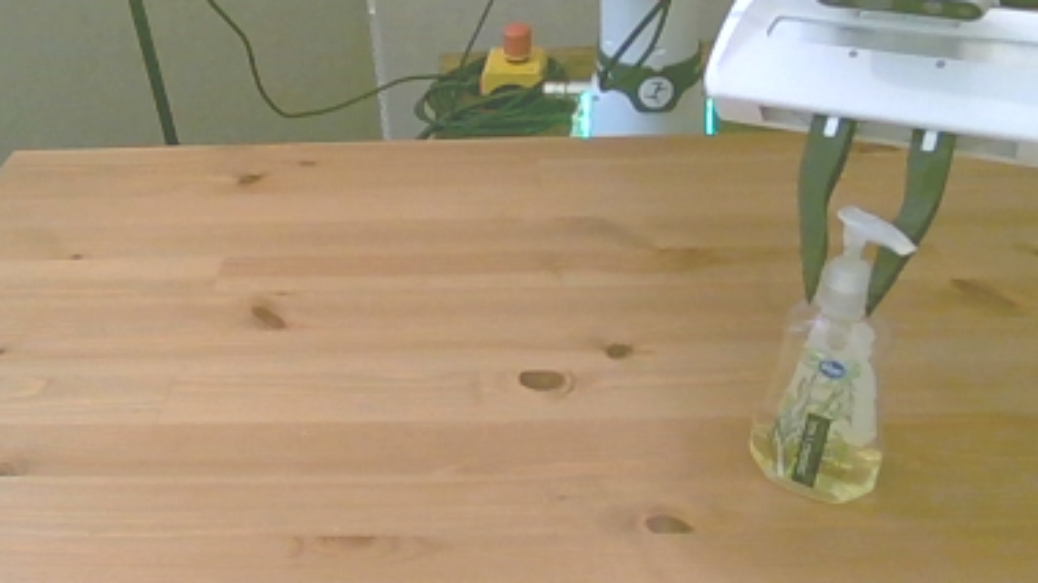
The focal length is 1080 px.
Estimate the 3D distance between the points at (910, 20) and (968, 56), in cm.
3.6
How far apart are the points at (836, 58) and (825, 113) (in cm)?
3.1
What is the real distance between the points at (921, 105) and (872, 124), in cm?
3.8
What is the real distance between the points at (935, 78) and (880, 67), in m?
0.028
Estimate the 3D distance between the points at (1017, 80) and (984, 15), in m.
0.042
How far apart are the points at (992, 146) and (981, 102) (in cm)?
3.2
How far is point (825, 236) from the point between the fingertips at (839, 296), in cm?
3.2
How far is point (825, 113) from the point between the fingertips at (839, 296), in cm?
10.0
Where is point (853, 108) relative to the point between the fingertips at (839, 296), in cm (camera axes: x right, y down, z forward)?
1.3, -9.8, 1.7
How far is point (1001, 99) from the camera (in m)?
0.540
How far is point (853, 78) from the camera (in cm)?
57.4
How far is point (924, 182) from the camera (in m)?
0.547
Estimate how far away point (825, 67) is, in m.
0.583
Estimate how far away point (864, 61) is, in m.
0.576
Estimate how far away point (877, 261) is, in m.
0.541
